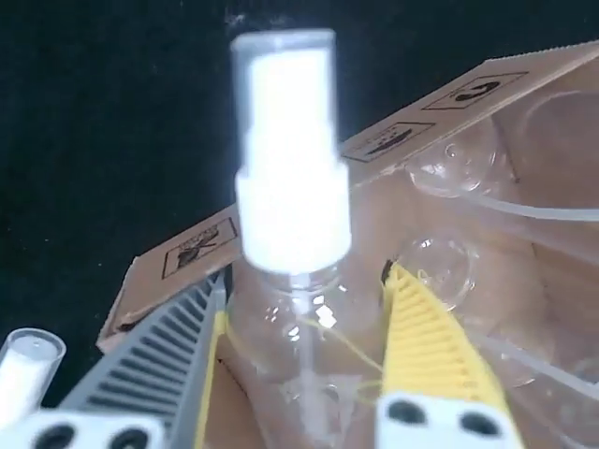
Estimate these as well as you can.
depth from camera for the spot at (552, 77)
(Unit: m)
Approx. 0.103 meters
From where the camera sits, does the spot at (444, 204) lie nearer than the spot at (255, 22)? True or false?
False
Say whether the spot at (466, 85) is located less than 0.2 meters from the camera that shot this. True or false?
True
